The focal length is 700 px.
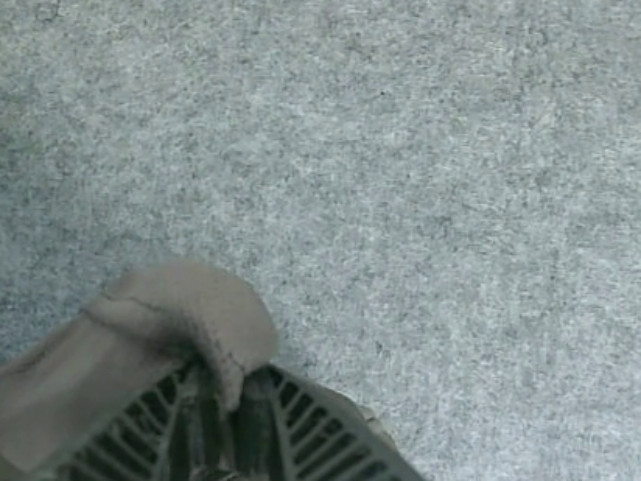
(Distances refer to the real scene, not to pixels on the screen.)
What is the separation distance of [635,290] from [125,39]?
0.741 feet

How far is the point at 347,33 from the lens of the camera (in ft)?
0.961

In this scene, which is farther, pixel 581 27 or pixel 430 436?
pixel 581 27

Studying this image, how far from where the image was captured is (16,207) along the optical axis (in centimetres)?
26.7

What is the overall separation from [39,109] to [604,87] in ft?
0.751

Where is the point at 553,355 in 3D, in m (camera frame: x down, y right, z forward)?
(0.044, 0.089, 0.274)

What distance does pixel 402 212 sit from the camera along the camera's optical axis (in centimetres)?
28.0

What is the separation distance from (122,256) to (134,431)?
0.173 metres

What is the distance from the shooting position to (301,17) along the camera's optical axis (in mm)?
293

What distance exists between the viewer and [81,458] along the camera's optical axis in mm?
95

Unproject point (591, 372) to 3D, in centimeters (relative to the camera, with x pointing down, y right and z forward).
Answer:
(5.0, 10.3, 27.4)

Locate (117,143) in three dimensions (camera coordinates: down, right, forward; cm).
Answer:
(-3.8, -8.0, 27.6)

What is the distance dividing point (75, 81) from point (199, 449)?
0.205m

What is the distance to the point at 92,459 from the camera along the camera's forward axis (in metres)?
0.096

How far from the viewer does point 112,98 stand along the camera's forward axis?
279mm

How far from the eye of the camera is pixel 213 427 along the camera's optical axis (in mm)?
120

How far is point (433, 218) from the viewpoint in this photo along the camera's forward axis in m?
0.280

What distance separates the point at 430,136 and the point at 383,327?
80 millimetres

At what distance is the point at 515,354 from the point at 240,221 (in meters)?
0.117
